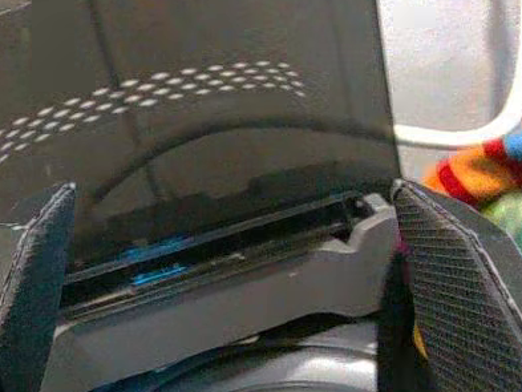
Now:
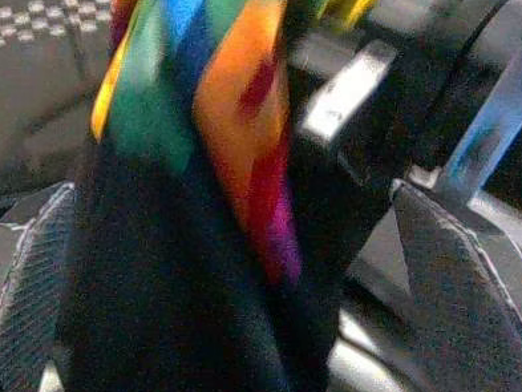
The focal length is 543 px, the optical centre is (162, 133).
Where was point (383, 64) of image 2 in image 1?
moved
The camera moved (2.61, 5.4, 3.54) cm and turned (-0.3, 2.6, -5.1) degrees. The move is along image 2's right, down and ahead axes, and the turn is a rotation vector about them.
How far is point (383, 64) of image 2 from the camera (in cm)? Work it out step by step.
Same point in image 1: it moved, so can't triangulate
Depth by eye: about 13.0 cm
